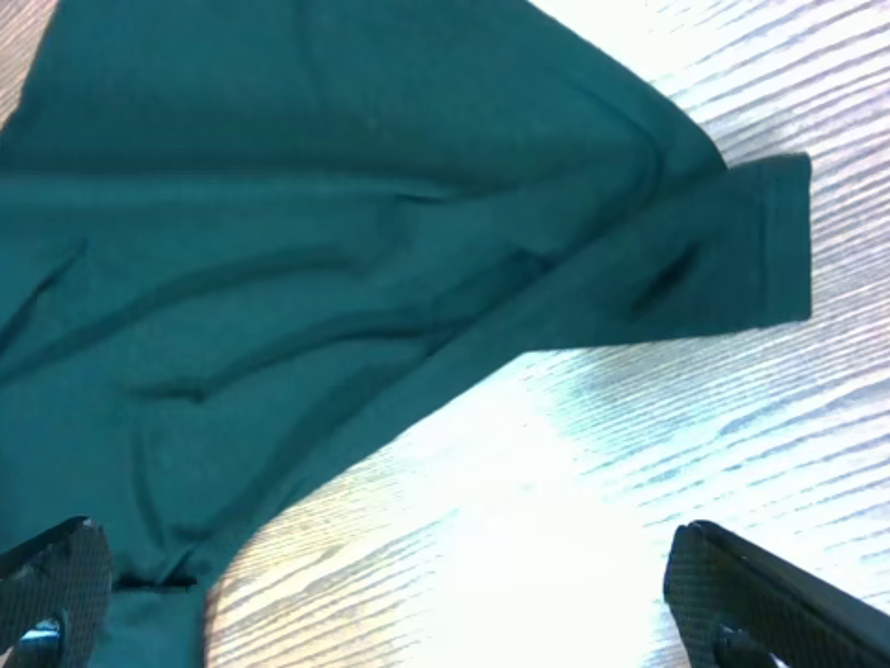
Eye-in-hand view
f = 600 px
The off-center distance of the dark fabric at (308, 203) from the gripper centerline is 4.3 cm to the left.
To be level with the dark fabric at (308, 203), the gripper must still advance 24.6 cm.
